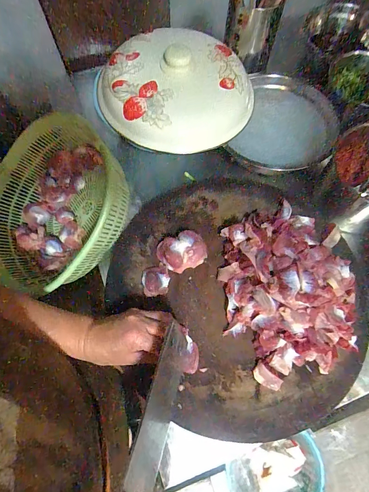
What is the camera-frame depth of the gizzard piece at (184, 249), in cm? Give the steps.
Edge pixels: (159, 261), (204, 242)
Physical span across the view ≈ 7.6 cm
Span in the image = √((204 - 159)² + (261 - 242)²) = 49 px
Focal length ≈ 290 px
Depth = focal length × physical span / span in the image = 290 × 7.6 / 49 = 45.0 cm
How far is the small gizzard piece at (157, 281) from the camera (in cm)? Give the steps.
Edge pixels: (155, 266), (155, 297)
Physical span across the view ≈ 4.7 cm
Span in the image = 297 - 266 = 31 px
Depth = focal length × physical span / span in the image = 290 × 4.7 / 31 = 44.0 cm
